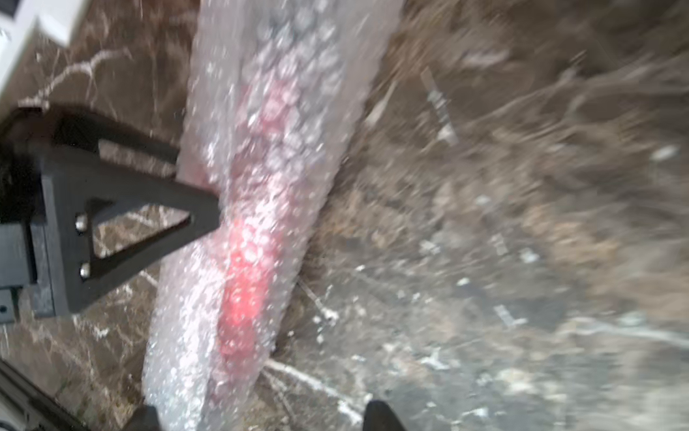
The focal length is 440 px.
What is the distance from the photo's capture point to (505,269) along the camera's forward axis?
20.8 cm

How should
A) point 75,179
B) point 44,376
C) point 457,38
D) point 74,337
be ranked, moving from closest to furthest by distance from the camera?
1. point 75,179
2. point 457,38
3. point 74,337
4. point 44,376

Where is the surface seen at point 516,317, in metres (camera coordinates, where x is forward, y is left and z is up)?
(0.211, -0.070, -0.039)

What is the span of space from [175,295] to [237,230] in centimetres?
5.5

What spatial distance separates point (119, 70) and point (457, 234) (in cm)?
26.7

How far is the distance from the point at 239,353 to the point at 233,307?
0.031 metres

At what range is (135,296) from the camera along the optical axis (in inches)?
13.68

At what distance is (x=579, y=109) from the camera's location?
18.5cm

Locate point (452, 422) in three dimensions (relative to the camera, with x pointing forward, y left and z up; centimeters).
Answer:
(23.4, -4.8, -9.2)

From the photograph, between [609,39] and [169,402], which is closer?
[609,39]

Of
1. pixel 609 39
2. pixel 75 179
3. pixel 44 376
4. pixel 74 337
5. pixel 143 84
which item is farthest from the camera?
pixel 44 376

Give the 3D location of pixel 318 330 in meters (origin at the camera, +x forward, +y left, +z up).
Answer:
(0.262, 0.018, -0.061)

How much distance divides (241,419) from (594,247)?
23.6 cm

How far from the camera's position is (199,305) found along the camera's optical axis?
0.226 meters

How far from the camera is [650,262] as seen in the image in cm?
18.5

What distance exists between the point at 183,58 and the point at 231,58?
0.370ft

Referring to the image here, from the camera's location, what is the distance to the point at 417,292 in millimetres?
230

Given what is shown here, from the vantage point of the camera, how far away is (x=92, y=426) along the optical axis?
42.1 cm

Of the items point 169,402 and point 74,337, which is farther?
point 74,337

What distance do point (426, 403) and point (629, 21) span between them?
0.575 ft

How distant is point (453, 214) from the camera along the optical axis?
21.4 centimetres

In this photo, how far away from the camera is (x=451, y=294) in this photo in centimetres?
22.2

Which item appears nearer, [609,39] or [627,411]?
[609,39]
